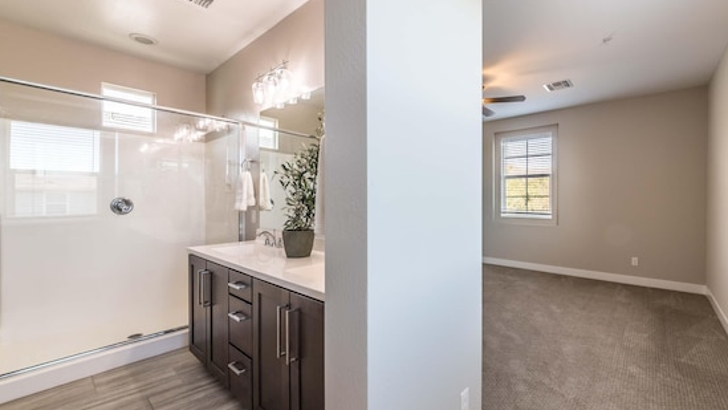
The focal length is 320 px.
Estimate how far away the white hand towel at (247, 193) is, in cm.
283.2
